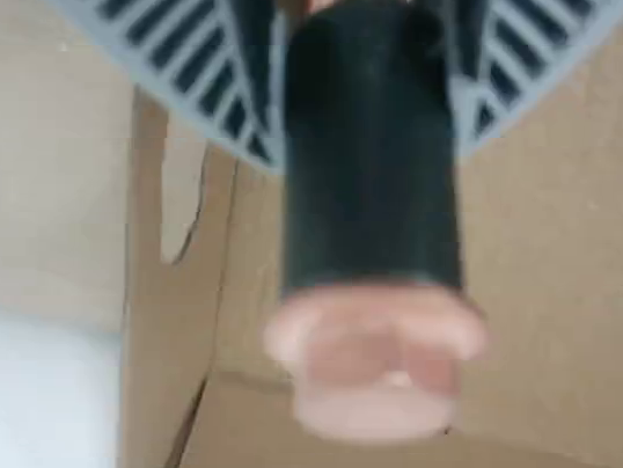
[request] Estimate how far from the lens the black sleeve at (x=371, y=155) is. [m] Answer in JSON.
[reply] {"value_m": 0.100}
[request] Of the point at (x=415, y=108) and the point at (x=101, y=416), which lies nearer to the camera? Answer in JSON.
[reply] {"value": "point at (x=415, y=108)"}
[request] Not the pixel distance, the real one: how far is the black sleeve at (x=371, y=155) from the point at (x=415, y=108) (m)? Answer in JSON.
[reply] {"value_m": 0.015}
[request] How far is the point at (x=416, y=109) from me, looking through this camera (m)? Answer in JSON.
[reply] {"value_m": 0.106}
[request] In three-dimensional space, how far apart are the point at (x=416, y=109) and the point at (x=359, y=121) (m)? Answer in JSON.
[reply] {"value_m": 0.012}
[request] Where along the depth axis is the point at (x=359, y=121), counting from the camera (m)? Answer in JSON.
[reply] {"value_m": 0.102}
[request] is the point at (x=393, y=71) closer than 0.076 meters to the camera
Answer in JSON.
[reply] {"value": false}
